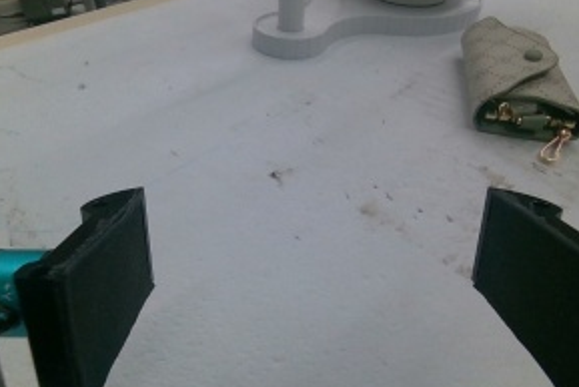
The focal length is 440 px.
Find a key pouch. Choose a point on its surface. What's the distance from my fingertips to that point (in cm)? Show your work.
Where the fingertips would meet: at (311, 237), depth: about 11.4 cm
Key pouch: at (523, 103), depth: about 25.1 cm
Forward = object depth - fingertip depth = 25.1 - 11.4 = 13.7 cm
Right of the fingertips: about 13.5 cm
Down from the fingertips: about -6.9 cm
Distance = sqrt(forward^2 + right^2 + down^2) = sqrt(13.7^2 + 13.5^2 + (-6.9)^2) = 20.4 cm
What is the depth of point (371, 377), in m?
0.15
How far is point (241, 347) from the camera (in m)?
0.16
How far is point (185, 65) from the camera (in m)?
0.32
